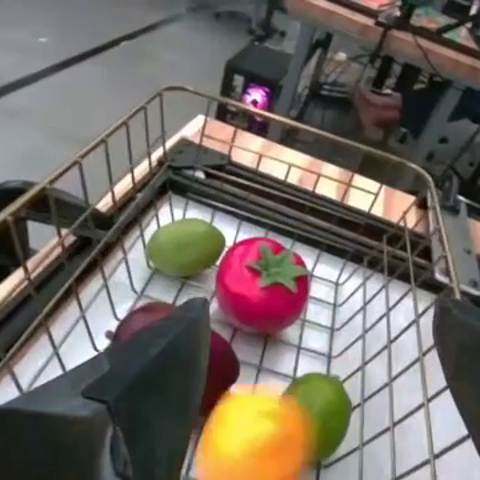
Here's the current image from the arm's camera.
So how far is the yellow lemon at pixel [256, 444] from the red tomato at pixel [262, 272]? Around 121 millimetres.
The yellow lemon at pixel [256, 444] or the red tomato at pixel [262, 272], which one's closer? The yellow lemon.
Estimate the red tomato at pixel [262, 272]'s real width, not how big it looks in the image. Around 63 millimetres.
